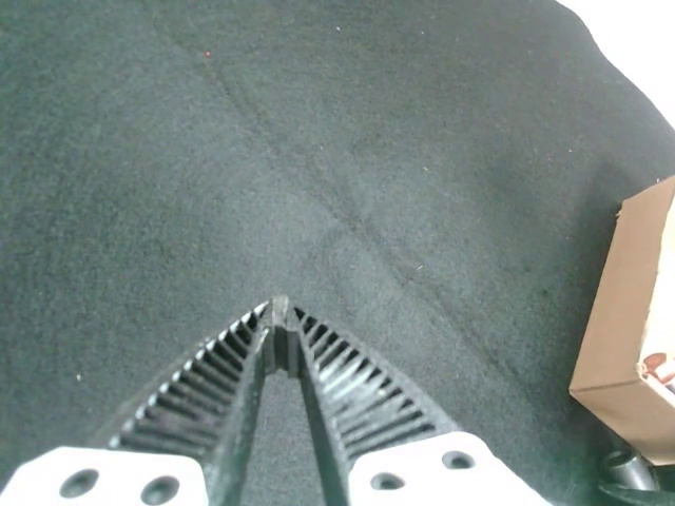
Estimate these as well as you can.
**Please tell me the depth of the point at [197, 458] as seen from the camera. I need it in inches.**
Depth: 3.1 in.

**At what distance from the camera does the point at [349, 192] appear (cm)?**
I'd say 23.2 cm.

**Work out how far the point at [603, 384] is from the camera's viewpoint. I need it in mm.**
It's 219 mm away.

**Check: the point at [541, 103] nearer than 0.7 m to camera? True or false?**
true

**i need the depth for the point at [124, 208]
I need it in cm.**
I'd estimate 18.6 cm.

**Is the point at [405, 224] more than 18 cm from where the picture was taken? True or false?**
true

